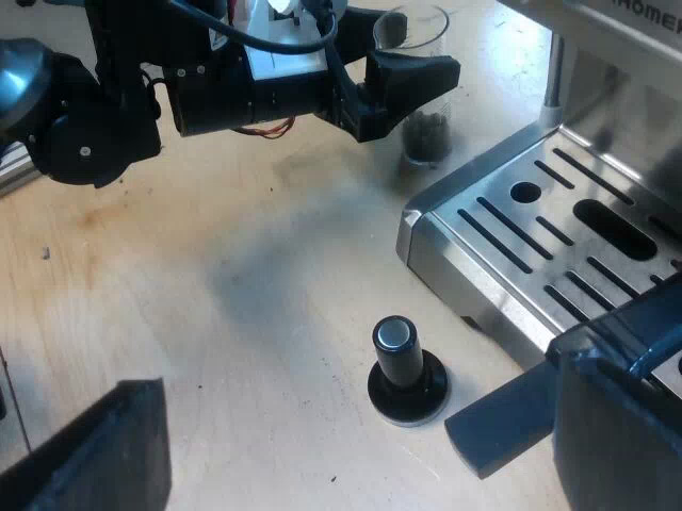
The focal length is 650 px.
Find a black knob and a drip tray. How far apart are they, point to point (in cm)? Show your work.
Black knob: at (408, 385), depth: about 38.7 cm
Drip tray: at (555, 238), depth: about 38.9 cm
Offset in the image plane: about 12.4 cm
Depth offset = 38.9 - 38.7 = 0.2 cm
Straight-line distance = sqrt(offset in the image plane^2 + depth offset^2) = sqrt(12.4^2 + 0.2^2) = 12.4 cm
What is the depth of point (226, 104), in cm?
40.6
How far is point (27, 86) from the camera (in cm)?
33.6
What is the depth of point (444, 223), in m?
0.41
